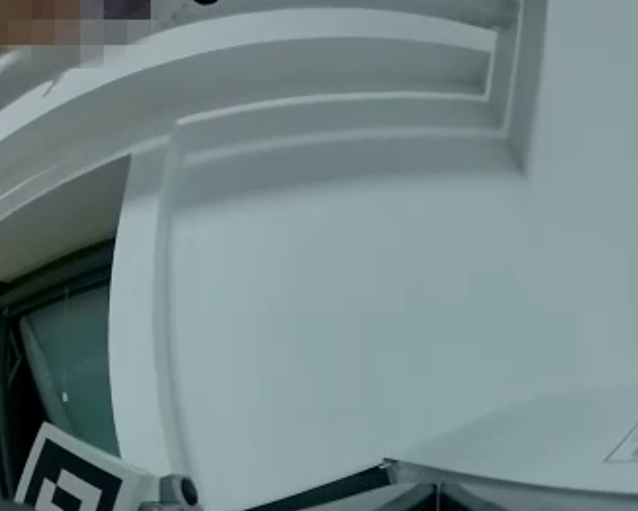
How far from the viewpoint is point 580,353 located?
19.17 inches

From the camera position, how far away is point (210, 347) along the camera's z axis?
58.6 cm

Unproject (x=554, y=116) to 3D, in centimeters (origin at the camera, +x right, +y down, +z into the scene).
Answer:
(53.5, -39.4, 58.6)

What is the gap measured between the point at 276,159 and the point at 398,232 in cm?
36.2

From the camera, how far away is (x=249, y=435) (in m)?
0.499

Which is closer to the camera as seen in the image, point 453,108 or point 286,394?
point 286,394

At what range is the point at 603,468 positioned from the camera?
0.240 feet

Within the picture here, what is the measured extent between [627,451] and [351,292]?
0.545 metres

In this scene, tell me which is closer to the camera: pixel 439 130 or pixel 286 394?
pixel 286 394

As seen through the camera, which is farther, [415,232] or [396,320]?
[415,232]

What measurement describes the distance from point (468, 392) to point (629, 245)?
45.7cm

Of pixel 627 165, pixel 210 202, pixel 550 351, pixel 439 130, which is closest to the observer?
pixel 627 165

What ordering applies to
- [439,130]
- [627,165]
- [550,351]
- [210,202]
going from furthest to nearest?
1. [439,130]
2. [210,202]
3. [550,351]
4. [627,165]

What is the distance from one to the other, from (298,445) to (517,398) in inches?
18.05

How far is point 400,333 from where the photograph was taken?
0.561 m

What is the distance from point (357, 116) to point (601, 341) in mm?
893

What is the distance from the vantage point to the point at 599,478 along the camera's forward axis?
67 mm

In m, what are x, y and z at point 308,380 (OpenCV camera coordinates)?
(-0.030, 0.227, 0.536)

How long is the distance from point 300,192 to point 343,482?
0.620 metres

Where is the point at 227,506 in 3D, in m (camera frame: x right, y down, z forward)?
(-0.204, 0.422, 0.439)

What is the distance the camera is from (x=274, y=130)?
0.860 metres

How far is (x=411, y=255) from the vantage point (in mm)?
643

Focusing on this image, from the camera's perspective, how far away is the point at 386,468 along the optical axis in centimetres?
26.5
